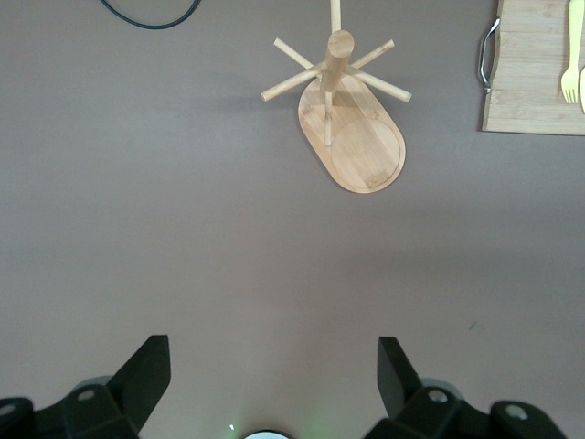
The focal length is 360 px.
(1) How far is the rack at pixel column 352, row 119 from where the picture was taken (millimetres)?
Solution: 601 millimetres
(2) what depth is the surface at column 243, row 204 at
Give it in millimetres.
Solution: 643 millimetres
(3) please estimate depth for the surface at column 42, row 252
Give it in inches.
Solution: 26.4 inches
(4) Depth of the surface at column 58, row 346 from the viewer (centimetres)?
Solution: 70.5 centimetres
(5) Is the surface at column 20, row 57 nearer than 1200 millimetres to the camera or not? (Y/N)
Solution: Y
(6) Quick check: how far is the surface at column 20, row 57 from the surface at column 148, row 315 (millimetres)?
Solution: 511 millimetres
